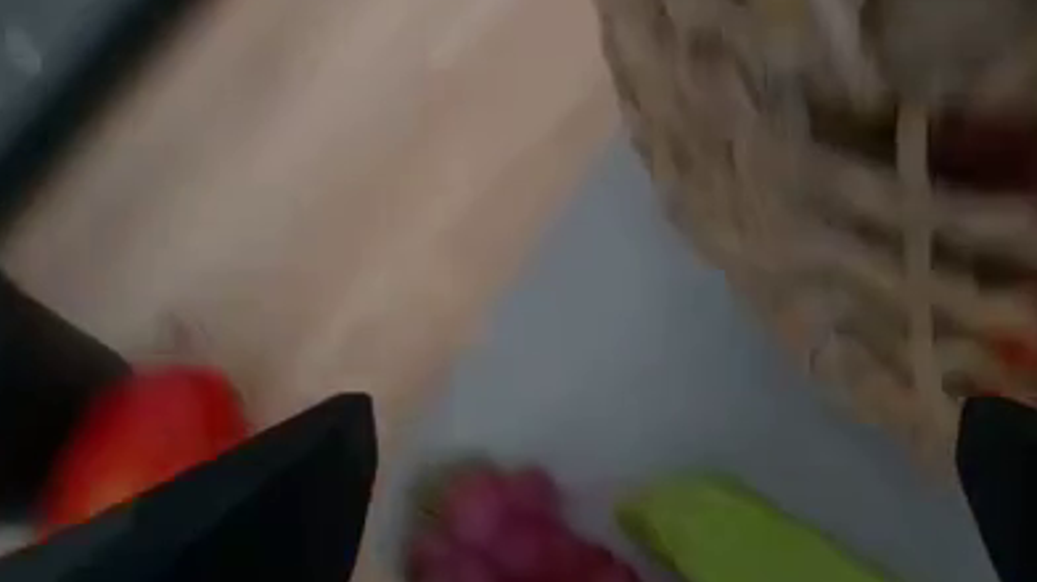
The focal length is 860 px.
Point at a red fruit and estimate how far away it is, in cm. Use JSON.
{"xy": [165, 421], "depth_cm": 31.1}
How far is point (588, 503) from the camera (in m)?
0.32
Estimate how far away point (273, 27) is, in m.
0.41
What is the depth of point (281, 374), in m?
0.36
